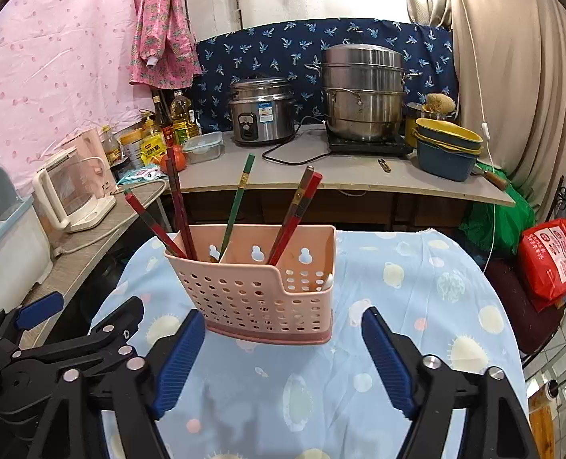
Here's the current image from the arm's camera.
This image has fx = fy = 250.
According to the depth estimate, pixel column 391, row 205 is 30 inches from the camera.
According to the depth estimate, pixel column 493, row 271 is 26 inches from the camera.
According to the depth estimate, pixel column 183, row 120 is 36 inches from the camera.
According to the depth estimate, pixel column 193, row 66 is 36 inches from the camera.
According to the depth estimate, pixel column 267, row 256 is 12 inches from the camera.
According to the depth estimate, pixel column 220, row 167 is 31 inches from the camera.
